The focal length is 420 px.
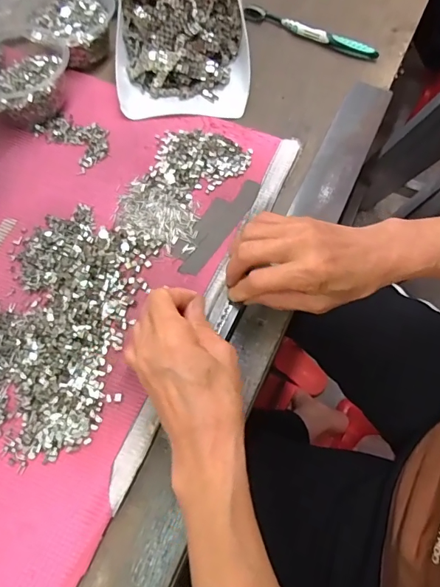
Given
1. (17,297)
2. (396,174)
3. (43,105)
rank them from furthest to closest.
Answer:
(396,174)
(43,105)
(17,297)

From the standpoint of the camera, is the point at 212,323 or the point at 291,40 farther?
the point at 291,40

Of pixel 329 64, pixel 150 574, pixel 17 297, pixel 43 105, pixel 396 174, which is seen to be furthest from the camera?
pixel 396 174

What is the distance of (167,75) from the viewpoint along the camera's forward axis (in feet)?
1.53

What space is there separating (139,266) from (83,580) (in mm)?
248

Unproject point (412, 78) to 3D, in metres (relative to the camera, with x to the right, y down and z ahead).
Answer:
(0.676, -0.757, 1.452)

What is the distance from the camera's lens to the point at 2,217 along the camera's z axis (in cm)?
42.9

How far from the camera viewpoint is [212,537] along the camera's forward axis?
266 millimetres

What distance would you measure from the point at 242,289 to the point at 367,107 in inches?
11.19

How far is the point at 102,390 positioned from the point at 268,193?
247 millimetres

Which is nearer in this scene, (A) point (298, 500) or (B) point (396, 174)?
(A) point (298, 500)

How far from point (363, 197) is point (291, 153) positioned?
76.8cm

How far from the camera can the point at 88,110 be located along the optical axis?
47.8 cm

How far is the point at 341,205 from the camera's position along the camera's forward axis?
0.44 m

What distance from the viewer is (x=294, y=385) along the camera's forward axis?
3.384 ft

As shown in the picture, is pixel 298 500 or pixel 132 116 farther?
pixel 298 500

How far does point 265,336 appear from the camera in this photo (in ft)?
1.28

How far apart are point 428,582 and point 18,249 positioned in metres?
0.46

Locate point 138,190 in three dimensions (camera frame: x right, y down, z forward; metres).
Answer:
(-0.085, -0.108, 0.434)

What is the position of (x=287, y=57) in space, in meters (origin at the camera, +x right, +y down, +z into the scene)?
(0.086, -0.300, 0.519)

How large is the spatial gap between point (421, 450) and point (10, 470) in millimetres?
379

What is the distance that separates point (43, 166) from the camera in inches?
17.81

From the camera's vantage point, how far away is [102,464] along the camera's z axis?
0.34m
